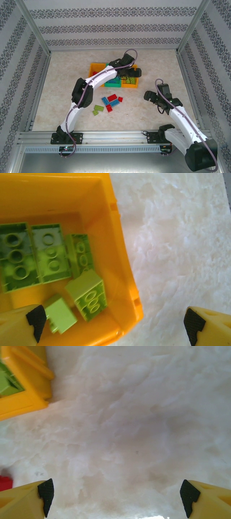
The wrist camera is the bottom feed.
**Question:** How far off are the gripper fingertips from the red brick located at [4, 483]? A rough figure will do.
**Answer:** 21cm

